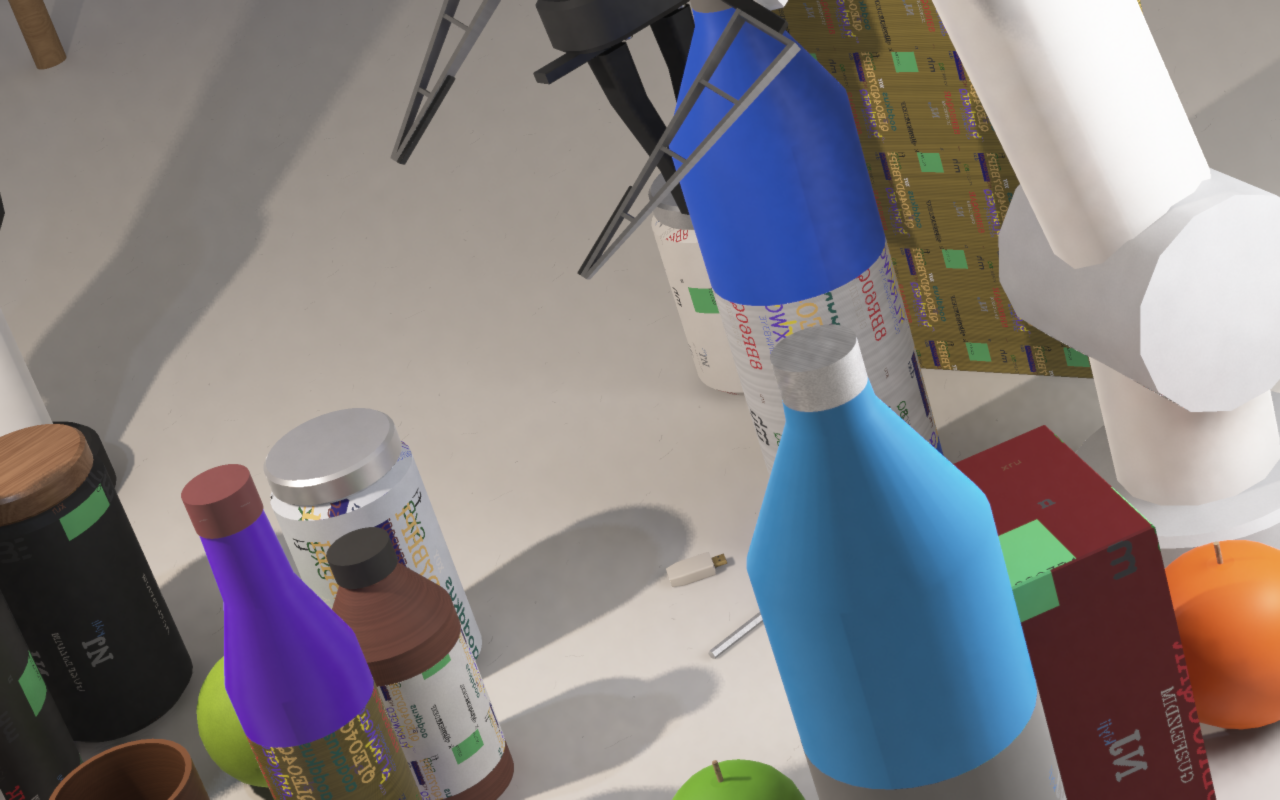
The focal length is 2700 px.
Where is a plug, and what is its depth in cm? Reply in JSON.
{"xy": [694, 569], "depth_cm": 138.2}
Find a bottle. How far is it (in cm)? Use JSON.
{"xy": [421, 670], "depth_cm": 122.7}
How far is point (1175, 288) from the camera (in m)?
1.174
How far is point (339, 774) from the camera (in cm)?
115.8
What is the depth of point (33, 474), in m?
1.350
